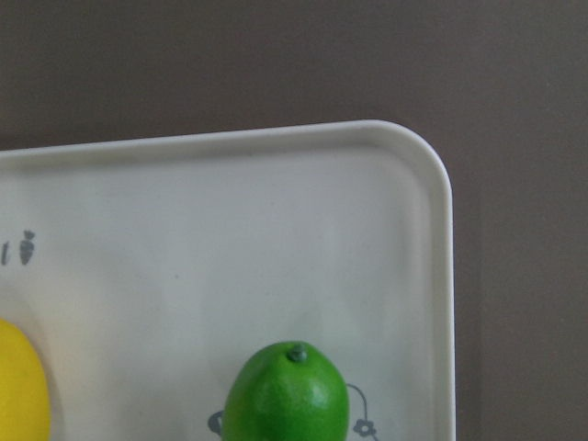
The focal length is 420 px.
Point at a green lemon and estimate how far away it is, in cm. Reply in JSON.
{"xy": [286, 397], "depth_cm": 15.9}
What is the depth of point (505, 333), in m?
0.197
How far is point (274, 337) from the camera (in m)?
0.201
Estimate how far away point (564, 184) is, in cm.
18.5
